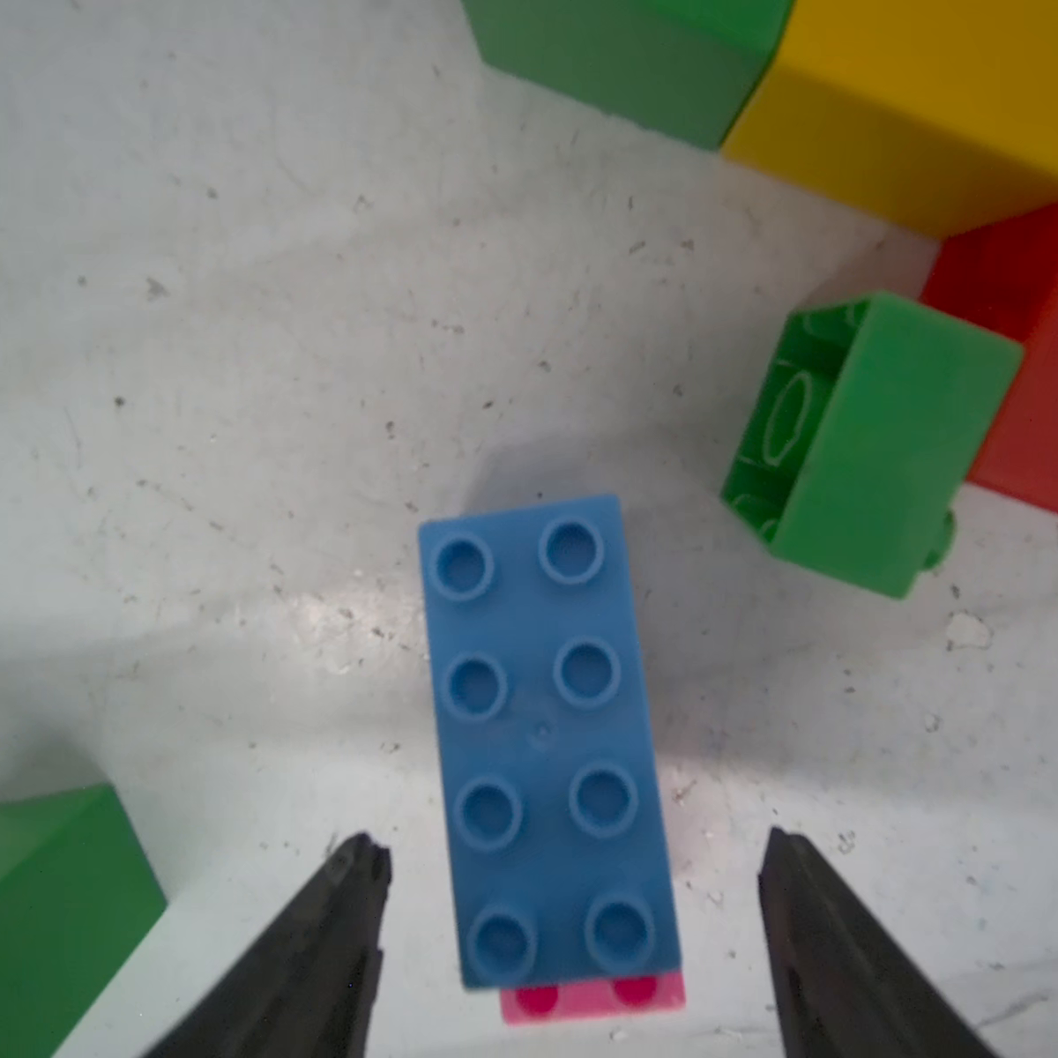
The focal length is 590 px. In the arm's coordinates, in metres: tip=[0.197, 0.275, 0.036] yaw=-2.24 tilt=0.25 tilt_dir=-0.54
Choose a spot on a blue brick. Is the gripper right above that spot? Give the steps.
Blue brick: pixel (550, 784)
Going straight down, the gripper lands at: (581, 867)
Error right in the image ≈ -0.004 m
Error up in the image ≈ 0.020 m
Image right, in the arm's axes = (cos(yaw), sin(yaw)) = (cos(-2.24), sin(-2.24)) = (-0.620, -0.784)
Image up, in the arm's axes = (-sin(yaw), cos(yaw)) = (0.784, -0.620)
Move = error right * image right + error up * image up = -0.004 * (-0.620, -0.784) + 0.020 * (0.784, -0.620) = (0.018, -0.009) m
Goal = tip + move = (0.197, 0.275) + (0.018, -0.009) = (0.215, 0.266) m
Length of the move = sqrt(0.018^2 + (-0.009)^2) = 0.02012 m
Lined up (within 0.02 m)? 0.02012 >= 0.02, so no
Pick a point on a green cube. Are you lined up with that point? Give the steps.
Green cube: pixel (885, 380)
Going straight down, the gripper lands at: (581, 867)
Error right in the image ≈ 0.037 m
Error up in the image ≈ 0.071 m
Image right, in the arm's axes = (cos(yaw), sin(yaw)) = (cos(-2.24), sin(-2.24)) = (-0.620, -0.784)
Image up, in the arm's axes = (-sin(yaw), cos(yaw)) = (0.784, -0.620)
Move = error right * image right + error up * image up = 0.037 * (-0.620, -0.784) + 0.071 * (0.784, -0.620) = (0.033, -0.073) m
Goal = tip + move = (0.197, 0.275) + (0.033, -0.073) = (0.230, 0.202) m
Length of the move = sqrt(0.033^2 + (-0.073)^2) = 0.080 m
Lined up (within 0.02 m)? 0.080 >= 0.02, so no
